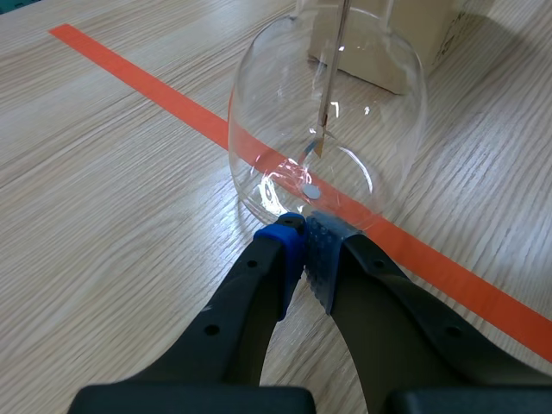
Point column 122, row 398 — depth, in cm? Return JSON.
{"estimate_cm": 4.8}

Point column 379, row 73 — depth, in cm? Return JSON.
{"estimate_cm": 26.0}

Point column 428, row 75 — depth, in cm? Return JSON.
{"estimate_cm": 26.6}

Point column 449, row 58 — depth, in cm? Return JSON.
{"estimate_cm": 29.0}

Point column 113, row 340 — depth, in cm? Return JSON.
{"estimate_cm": 15.4}

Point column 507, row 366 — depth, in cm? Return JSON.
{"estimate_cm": 6.8}

